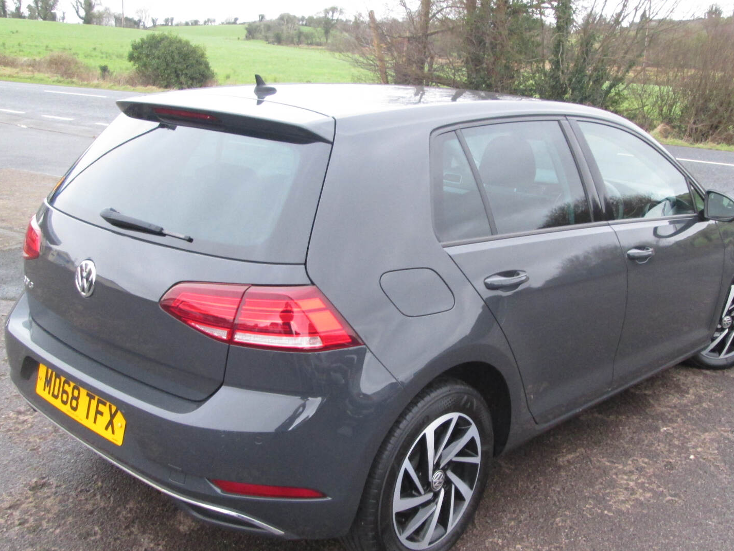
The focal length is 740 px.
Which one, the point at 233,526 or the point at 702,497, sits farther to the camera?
the point at 702,497

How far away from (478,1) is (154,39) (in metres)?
14.7

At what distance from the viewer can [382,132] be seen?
2498 millimetres

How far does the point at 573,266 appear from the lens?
2.95 metres

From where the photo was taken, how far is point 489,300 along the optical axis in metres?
2.57

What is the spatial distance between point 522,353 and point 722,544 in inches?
42.3

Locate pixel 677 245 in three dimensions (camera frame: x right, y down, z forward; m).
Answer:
(1.51, -0.15, 3.55)

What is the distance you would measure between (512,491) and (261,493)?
1.34 m

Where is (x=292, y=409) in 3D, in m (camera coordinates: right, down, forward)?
(-0.21, 0.38, 2.14)

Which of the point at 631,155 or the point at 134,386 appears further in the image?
the point at 631,155

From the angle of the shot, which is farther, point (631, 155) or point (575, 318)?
point (631, 155)

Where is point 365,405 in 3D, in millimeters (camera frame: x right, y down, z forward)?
(-3, 383, 2194)

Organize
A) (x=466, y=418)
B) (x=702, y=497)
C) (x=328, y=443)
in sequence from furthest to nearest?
(x=702, y=497)
(x=466, y=418)
(x=328, y=443)

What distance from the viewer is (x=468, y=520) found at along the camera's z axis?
276 centimetres

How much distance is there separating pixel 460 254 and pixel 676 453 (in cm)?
173

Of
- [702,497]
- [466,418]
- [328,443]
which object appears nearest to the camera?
[328,443]

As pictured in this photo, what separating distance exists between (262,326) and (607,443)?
2.14m

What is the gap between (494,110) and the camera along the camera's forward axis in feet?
9.80

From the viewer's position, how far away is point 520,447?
334 centimetres

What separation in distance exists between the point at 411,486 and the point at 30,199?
6.84m

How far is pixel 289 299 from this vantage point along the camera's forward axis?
2.13 meters

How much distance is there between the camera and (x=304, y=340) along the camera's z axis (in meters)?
2.12

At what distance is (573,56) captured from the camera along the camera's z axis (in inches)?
682
